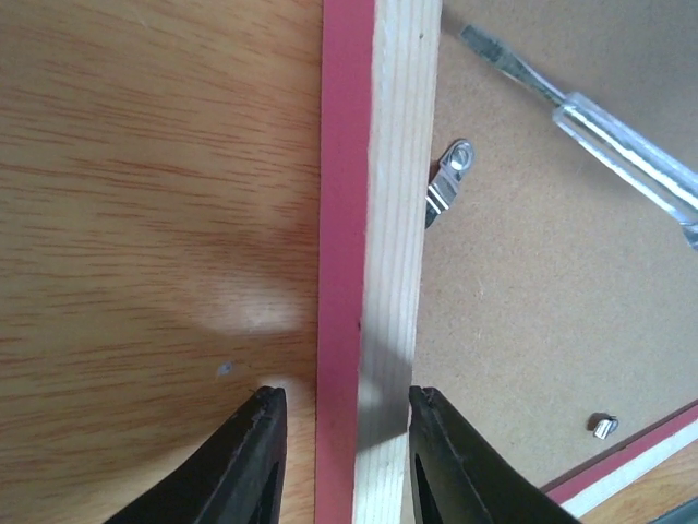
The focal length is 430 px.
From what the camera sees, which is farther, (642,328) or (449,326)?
(642,328)

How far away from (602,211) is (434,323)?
0.07 metres

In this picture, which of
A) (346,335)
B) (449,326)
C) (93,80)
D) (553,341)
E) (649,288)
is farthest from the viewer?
(649,288)

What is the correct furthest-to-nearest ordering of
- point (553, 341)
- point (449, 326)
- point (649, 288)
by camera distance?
point (649, 288)
point (553, 341)
point (449, 326)

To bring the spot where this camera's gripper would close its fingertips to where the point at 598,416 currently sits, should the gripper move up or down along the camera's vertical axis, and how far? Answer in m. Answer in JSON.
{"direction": "down", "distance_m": 0.030}

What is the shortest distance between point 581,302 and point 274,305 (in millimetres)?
106

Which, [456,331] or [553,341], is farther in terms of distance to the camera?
[553,341]

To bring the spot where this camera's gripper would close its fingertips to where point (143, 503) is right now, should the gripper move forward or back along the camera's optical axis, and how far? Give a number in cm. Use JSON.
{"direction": "back", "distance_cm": 4.4}

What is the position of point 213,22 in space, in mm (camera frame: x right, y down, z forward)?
(-24, -42, 76)

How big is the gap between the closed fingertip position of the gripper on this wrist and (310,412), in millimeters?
17

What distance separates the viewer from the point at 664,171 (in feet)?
0.26

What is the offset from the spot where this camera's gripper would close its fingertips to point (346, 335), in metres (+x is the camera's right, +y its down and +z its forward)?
(0.000, -0.018, -0.005)

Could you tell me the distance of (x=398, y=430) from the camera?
0.10 m

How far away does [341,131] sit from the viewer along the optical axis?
3.25 inches

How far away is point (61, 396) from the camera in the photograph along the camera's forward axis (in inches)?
3.09

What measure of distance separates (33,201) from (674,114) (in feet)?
0.59

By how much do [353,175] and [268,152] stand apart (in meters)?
0.02

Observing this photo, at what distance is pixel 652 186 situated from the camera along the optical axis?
81 millimetres

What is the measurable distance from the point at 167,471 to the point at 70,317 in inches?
1.62

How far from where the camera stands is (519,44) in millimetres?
102

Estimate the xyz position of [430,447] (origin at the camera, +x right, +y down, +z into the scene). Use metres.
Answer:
(0.015, 0.032, 0.073)

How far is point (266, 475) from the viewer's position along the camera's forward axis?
77mm

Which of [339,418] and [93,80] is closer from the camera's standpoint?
[93,80]

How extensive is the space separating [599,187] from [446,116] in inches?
2.59

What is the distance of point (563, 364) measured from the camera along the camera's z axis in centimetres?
14.8

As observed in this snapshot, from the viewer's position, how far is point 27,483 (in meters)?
0.08

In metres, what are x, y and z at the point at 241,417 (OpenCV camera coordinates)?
(-0.018, 0.028, 0.074)
